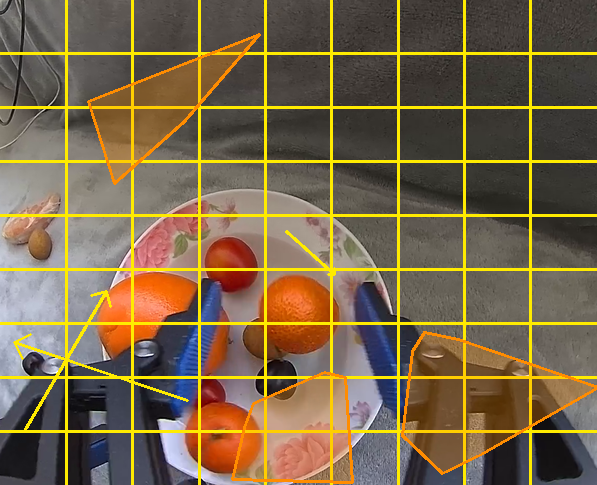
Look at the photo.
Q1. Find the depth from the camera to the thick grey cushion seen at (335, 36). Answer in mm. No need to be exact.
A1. The camera is 126 mm from the thick grey cushion seen at (335, 36).

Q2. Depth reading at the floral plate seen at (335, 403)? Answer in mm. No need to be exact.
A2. 155 mm from the camera.

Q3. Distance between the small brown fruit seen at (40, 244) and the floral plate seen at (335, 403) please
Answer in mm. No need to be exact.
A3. Best guess: 286 mm.

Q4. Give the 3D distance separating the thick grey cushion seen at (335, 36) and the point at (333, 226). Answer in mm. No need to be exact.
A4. 100 mm

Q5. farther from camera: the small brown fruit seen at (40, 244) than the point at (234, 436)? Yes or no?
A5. Yes

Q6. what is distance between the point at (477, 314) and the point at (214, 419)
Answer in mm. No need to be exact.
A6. Around 158 mm.

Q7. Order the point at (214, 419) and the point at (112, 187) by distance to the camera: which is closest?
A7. The point at (214, 419), I think.

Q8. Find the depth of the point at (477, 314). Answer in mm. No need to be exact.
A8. The depth is 172 mm.

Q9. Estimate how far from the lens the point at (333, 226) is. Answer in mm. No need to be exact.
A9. 175 mm from the camera.

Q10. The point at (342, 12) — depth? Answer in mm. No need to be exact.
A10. The camera is 111 mm from the point at (342, 12).

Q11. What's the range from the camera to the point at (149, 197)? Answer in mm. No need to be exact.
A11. The point at (149, 197) sits about 238 mm away.

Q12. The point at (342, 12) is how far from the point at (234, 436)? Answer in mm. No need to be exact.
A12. Around 198 mm.

